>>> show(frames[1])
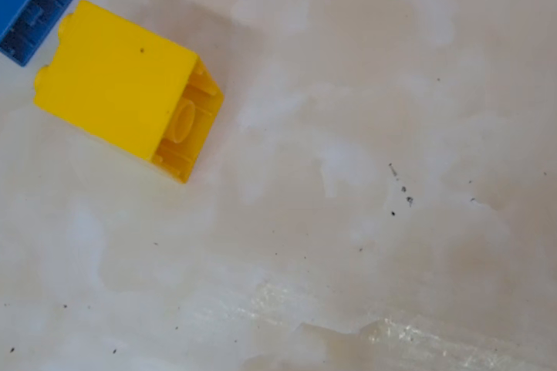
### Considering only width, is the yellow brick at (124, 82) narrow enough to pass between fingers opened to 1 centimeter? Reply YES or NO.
NO.

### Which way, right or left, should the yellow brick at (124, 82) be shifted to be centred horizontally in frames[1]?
Right.

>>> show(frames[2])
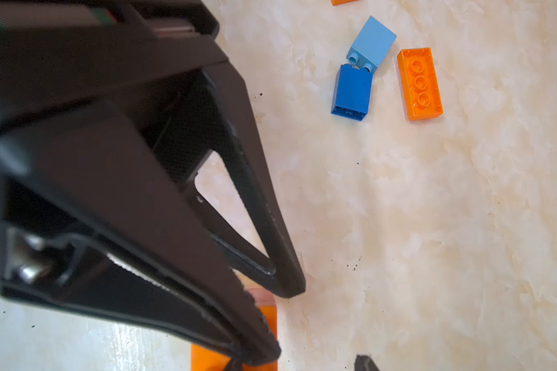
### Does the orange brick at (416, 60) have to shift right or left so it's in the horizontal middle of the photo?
Left.

